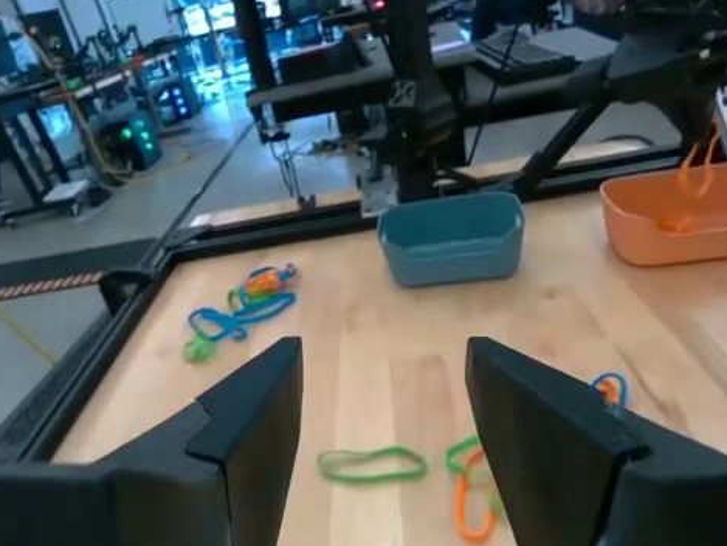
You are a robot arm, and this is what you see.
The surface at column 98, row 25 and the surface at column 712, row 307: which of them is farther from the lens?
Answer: The surface at column 98, row 25 is the more distant one.
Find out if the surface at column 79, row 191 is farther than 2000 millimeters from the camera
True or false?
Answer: True
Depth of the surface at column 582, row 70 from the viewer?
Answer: That's 489 millimeters.
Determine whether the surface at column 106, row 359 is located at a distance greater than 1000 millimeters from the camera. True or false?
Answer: False
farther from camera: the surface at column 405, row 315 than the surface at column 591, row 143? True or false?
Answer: False
